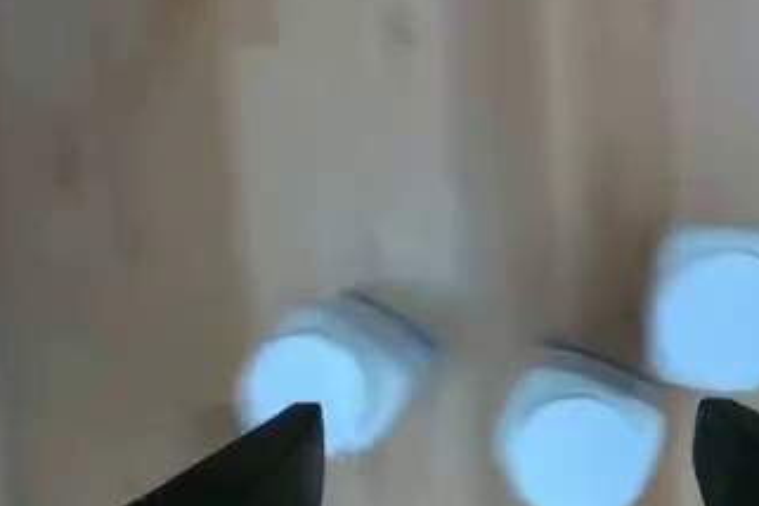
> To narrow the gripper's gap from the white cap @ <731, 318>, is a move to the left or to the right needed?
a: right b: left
a: right
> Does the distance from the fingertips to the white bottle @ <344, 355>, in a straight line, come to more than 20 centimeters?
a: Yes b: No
b: No
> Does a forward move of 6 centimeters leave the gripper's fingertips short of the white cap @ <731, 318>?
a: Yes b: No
a: Yes
